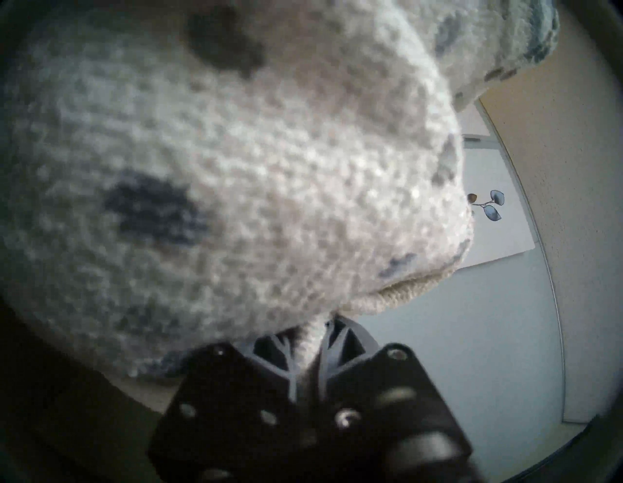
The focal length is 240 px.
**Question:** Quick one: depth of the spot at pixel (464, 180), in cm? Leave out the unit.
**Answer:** 111.9

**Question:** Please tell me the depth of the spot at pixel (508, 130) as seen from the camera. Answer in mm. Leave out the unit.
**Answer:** 1271

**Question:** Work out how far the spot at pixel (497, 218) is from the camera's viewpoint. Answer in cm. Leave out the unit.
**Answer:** 109.1

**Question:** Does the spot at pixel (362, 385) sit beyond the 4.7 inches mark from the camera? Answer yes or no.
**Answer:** no

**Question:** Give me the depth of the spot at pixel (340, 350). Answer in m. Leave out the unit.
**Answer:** 0.081

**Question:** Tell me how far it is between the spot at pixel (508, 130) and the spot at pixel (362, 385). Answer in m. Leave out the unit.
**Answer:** 1.893

